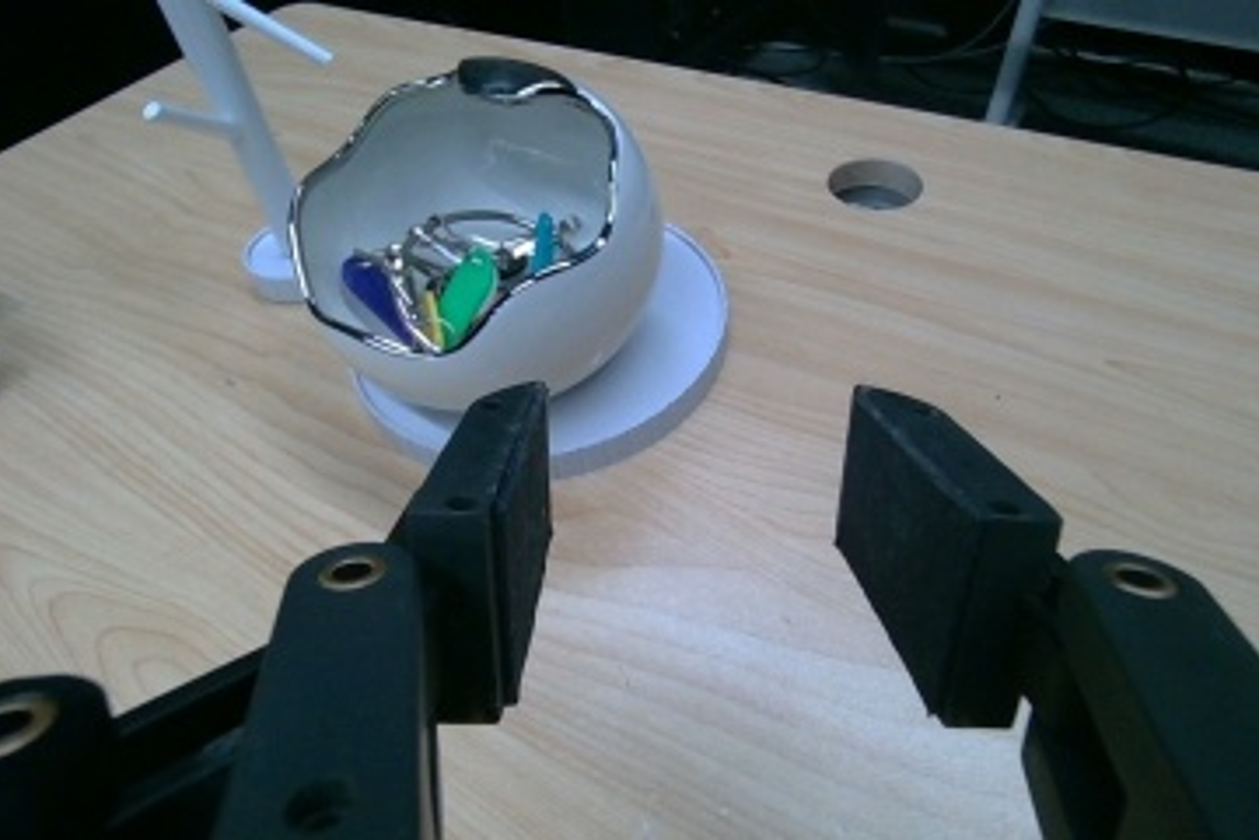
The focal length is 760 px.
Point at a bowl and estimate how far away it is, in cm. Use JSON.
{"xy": [473, 222], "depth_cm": 32.6}
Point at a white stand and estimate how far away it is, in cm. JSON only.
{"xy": [236, 120], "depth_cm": 33.0}
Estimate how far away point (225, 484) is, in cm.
30.8
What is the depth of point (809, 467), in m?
0.290
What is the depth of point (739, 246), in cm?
38.2
